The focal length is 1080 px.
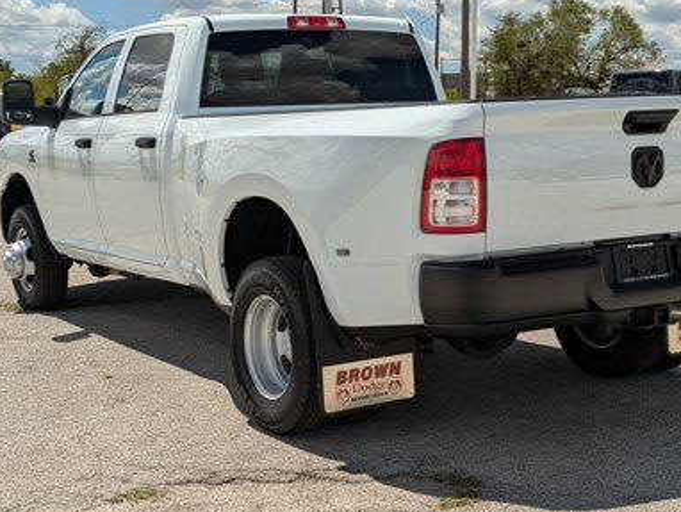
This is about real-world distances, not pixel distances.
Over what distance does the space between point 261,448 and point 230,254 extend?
104cm

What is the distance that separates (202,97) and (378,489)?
8.49ft

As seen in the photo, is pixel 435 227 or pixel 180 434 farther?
pixel 180 434

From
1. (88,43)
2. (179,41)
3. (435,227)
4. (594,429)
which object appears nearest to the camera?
(435,227)

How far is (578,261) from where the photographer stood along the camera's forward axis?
13.6 ft

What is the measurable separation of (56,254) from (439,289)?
4469 millimetres

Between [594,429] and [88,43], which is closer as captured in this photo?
[594,429]

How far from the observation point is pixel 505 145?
13.1 ft

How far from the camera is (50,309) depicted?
7.96 meters

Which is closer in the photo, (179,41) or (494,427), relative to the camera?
(494,427)

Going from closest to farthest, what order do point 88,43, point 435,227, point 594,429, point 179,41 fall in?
point 435,227
point 594,429
point 179,41
point 88,43

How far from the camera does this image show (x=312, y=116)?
4.64m

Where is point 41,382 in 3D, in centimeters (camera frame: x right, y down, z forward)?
(-159, 67, 595)

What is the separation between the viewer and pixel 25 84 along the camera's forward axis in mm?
7228

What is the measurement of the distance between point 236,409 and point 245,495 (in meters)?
1.17

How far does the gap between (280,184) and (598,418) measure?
1.86m

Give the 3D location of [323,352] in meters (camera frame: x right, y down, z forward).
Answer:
(-0.07, 0.40, 4.48)

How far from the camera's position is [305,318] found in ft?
14.9

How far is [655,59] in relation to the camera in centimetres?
6683

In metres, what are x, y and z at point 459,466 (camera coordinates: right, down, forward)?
(0.49, 0.86, 4.43)

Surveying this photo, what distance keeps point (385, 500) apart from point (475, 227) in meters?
1.08

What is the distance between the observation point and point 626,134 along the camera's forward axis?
431cm

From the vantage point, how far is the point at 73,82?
24.3 feet
